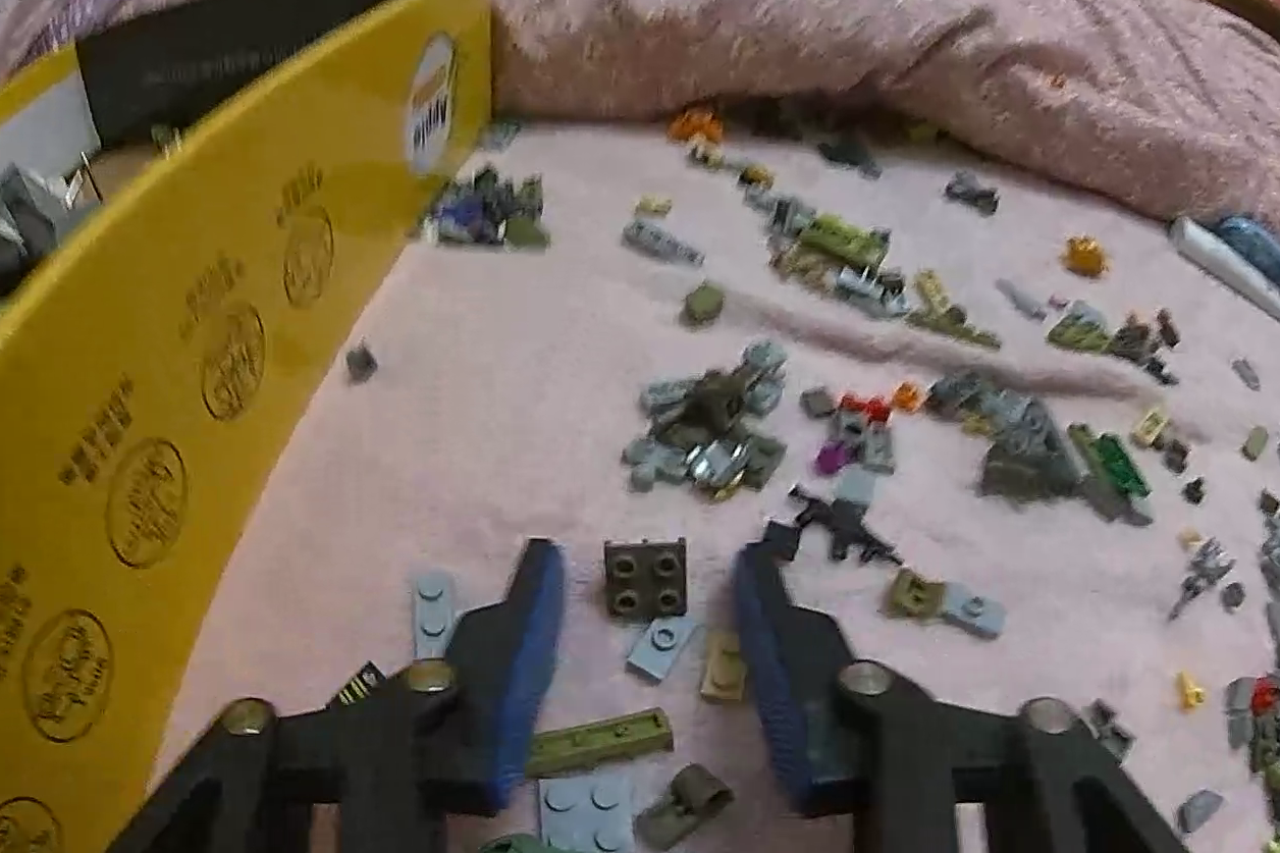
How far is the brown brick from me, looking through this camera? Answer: Around 4.7 inches
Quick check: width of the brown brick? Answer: Around 0.7 inches
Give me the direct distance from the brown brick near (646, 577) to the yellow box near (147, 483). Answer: Around 4.0 inches
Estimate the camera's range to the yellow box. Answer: Around 3.6 inches
